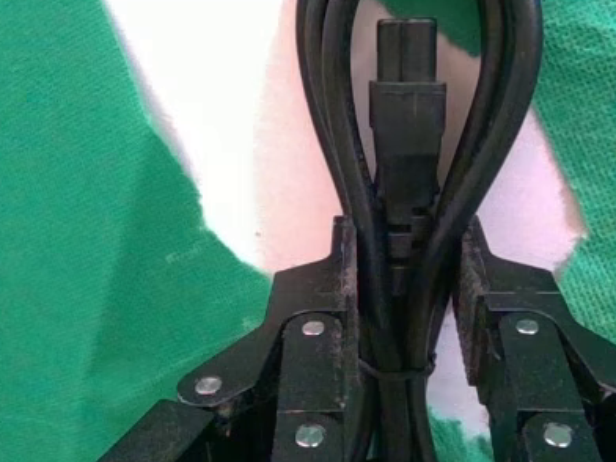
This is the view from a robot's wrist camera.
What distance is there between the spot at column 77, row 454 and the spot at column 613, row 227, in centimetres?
approx. 19.7 centimetres
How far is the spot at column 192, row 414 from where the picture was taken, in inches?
approx. 4.2 inches
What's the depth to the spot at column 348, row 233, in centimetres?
approx. 15.3 centimetres
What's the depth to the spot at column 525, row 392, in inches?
approx. 4.0 inches
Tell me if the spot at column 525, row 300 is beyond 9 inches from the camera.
no
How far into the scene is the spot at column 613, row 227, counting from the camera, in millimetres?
approx. 164 millimetres
